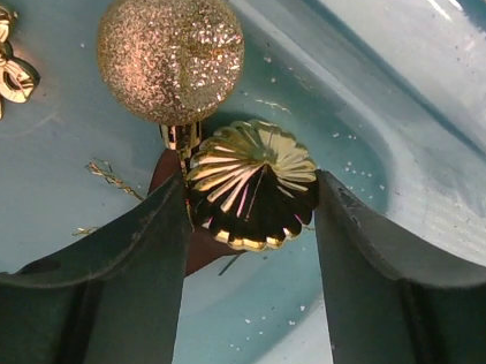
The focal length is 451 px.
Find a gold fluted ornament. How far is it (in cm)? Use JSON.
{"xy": [250, 183], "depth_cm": 13.3}
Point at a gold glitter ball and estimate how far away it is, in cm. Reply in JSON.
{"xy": [171, 49], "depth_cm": 10.5}
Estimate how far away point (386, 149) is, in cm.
16.0
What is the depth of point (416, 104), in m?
0.154
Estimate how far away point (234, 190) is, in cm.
13.3
